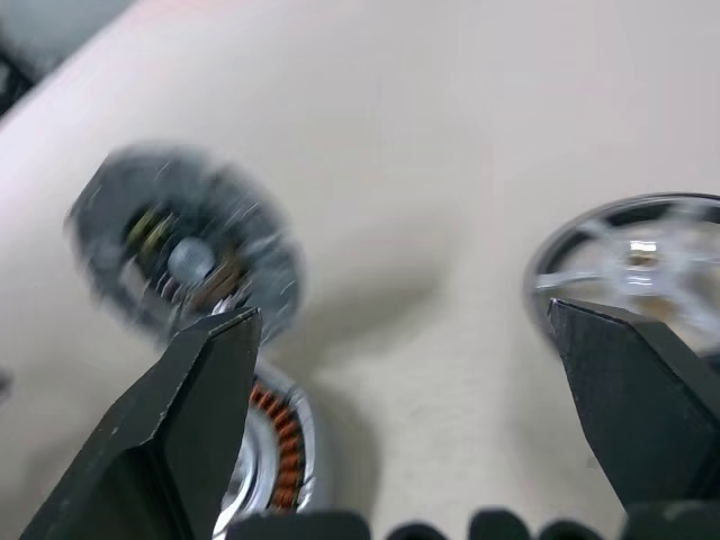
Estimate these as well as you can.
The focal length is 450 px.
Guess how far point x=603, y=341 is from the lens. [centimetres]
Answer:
8.4 centimetres.
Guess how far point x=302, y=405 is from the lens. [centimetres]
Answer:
18.4 centimetres.
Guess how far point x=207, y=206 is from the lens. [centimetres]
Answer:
16.8 centimetres.
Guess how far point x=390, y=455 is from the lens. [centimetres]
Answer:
17.7 centimetres.
